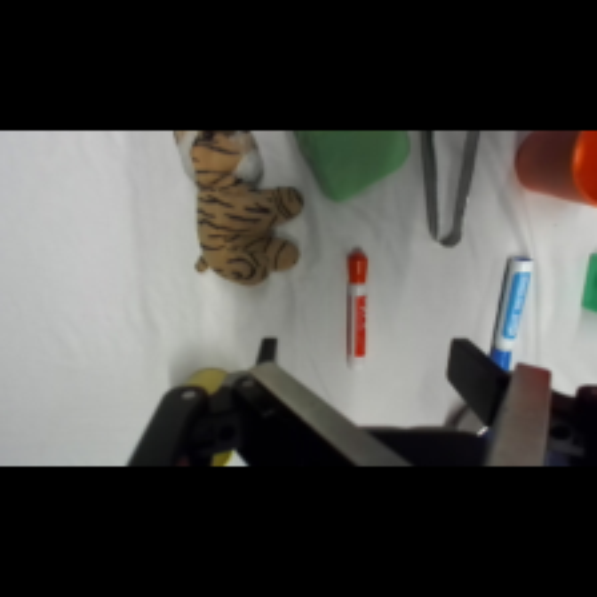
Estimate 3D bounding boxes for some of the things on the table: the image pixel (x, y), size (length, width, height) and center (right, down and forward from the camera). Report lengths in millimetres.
tiger plush toy: [238, 222]; [112, 89, 75]; [-44, -75, 270] mm

